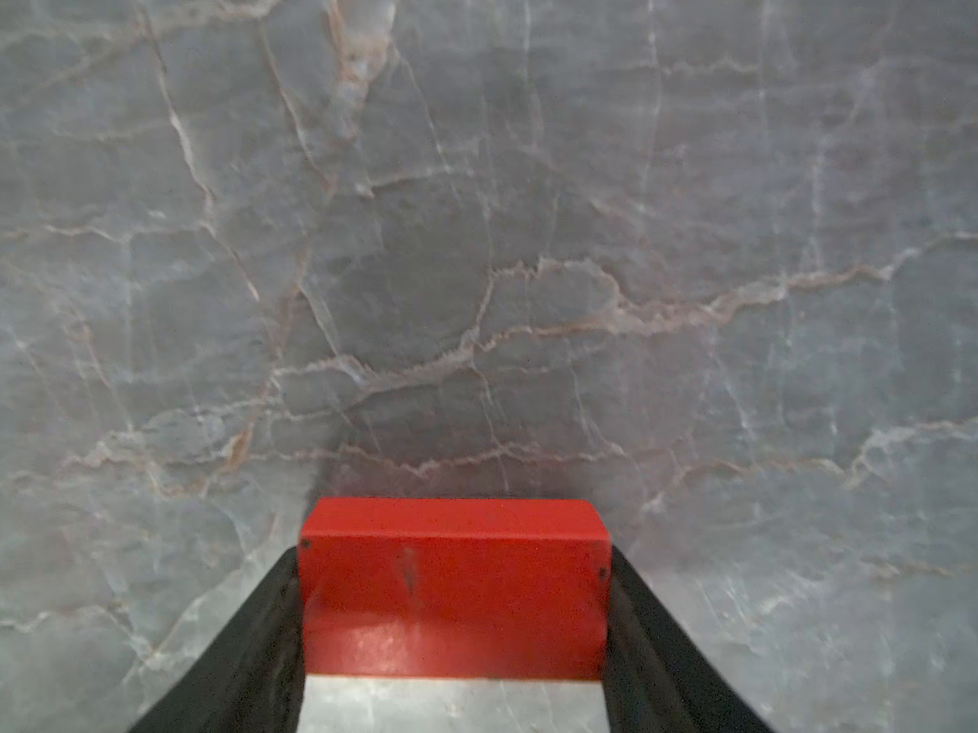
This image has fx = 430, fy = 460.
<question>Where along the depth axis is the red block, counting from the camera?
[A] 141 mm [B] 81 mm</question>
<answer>[B] 81 mm</answer>
